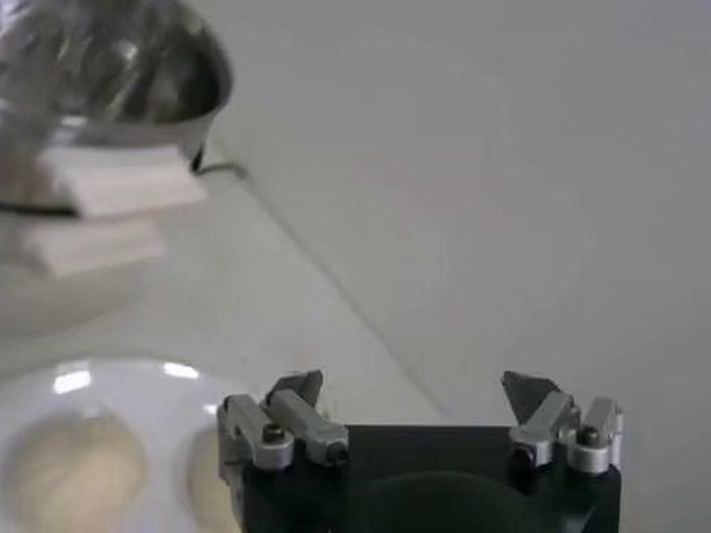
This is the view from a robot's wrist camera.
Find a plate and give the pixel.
column 9, row 393
